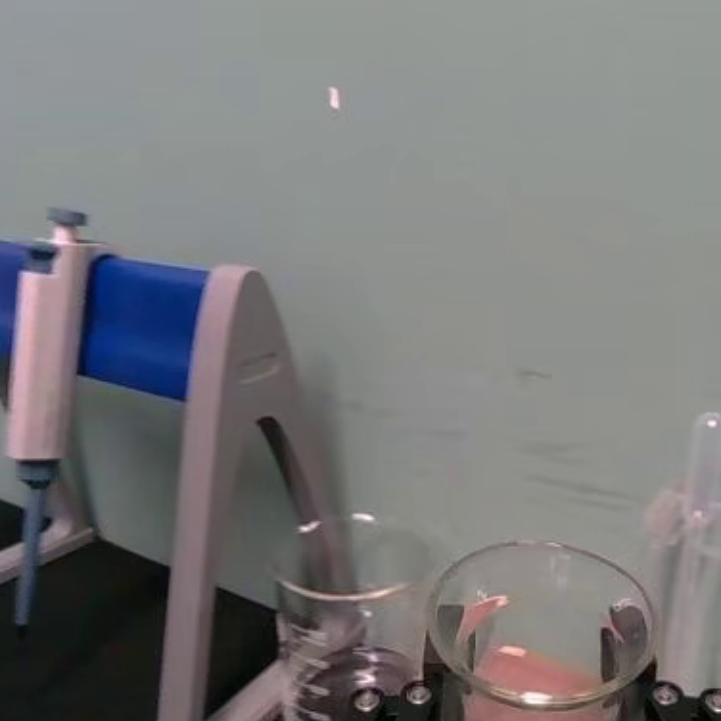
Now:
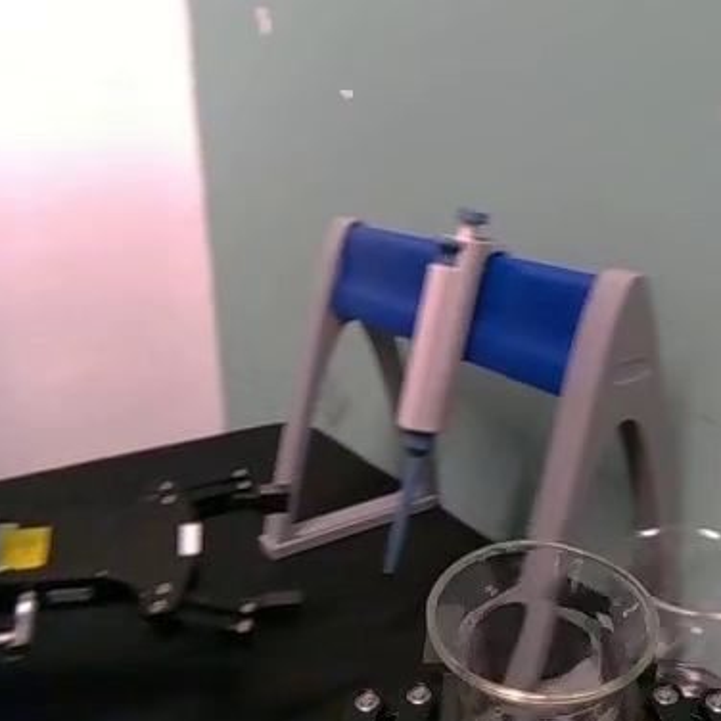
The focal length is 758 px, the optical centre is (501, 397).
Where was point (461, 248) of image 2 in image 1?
[57, 252]
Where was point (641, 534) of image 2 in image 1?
[302, 529]
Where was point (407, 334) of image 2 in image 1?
[8, 353]
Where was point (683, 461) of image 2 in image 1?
[338, 451]
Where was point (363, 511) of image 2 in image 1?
out of view
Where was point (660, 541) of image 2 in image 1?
[323, 533]
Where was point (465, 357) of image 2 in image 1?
[80, 372]
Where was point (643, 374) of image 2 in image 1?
[273, 370]
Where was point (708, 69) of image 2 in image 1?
[308, 63]
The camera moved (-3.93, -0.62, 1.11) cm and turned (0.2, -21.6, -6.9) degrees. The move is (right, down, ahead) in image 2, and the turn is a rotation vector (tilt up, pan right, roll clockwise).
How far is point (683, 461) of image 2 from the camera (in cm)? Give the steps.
Match in image 1: (338, 451)
Lens distortion: small
Corrected for the turn = (338, 451) rotated by (-0.2, 21.6, 6.9) degrees = (621, 451)
Parallax in x = 621 - 683 = -62 px
Pixels from centre = 621 - 501 = 120 px
Depth = (focal length * move right - pixels from centre * move ahead) / parallax = (758 * (-3.93) - 120 * 1.11) / (-62) = (-2978.94 - 133.2) / (-62) = -3112.14 / (-62) = 50.2 cm
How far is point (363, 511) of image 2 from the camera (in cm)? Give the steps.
Match in image 1: out of view, so can't triangulate
Depth by eye ≈ 68.7 cm
